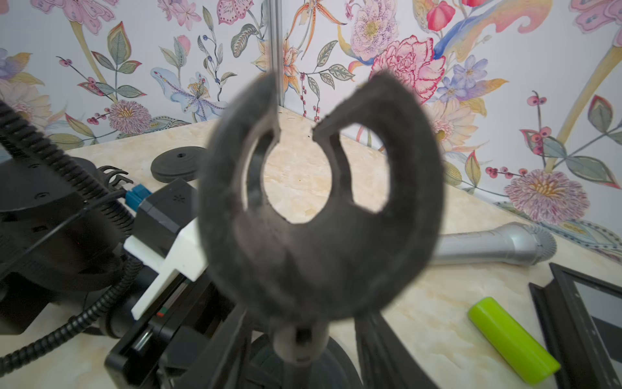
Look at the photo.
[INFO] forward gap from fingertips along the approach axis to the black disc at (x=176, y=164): 32 cm
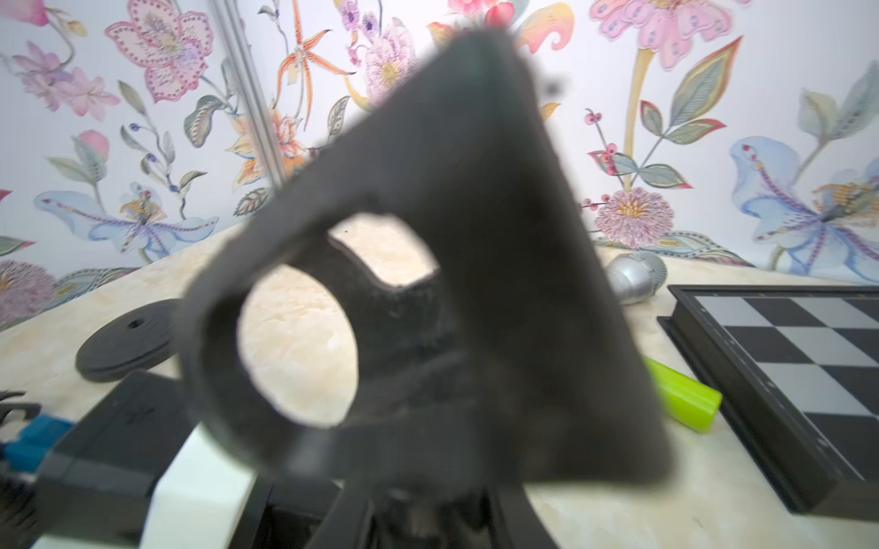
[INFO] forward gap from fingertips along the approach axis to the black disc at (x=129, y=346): 19 cm
